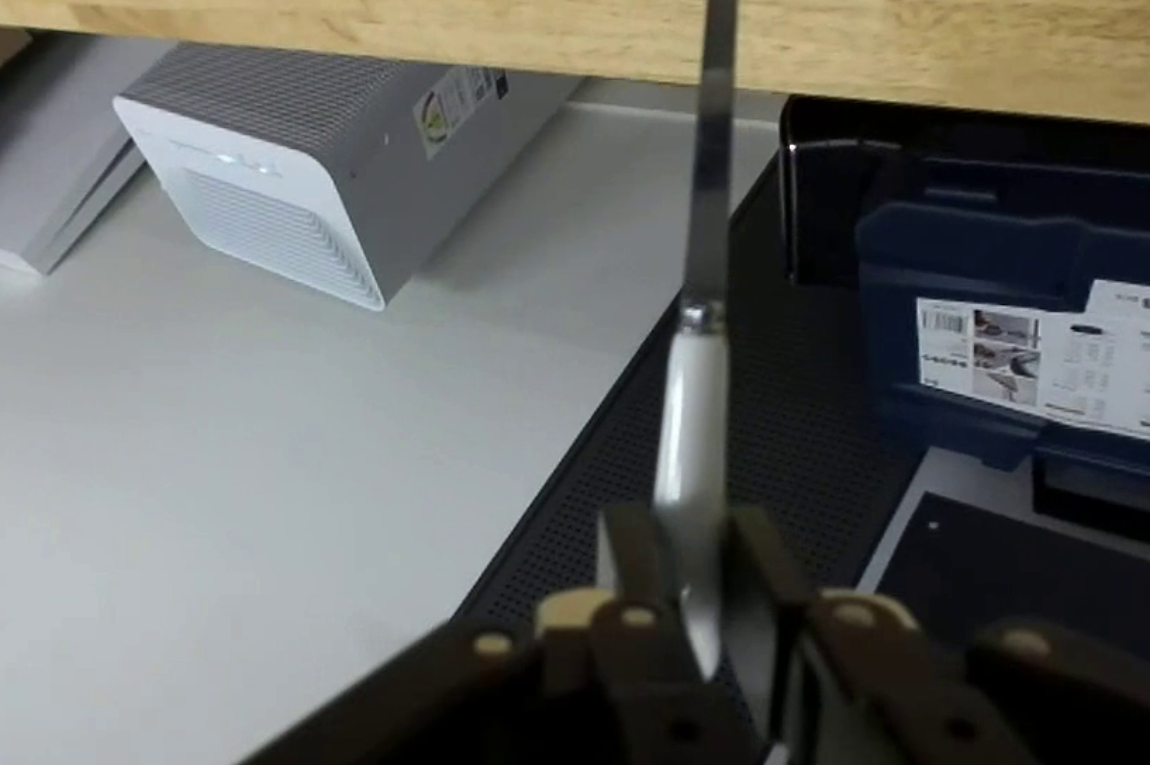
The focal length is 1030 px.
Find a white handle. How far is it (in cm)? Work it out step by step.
Pixel: (691, 443)
Endpoints: (653, 503), (725, 505)
Size in the image = √((725 − 653)² + (505 − 503)²) = 72 px
Real size ≈ 1.1 cm
Distance from the camera = focal length × real size ÷ size in the image = 1030 × 1.1 ÷ 72 = 15.7 cm
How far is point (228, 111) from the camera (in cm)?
110.3
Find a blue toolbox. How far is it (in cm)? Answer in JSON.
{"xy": [1129, 281], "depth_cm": 62.9}
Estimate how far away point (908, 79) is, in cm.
36.8
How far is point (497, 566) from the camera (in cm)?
99.9
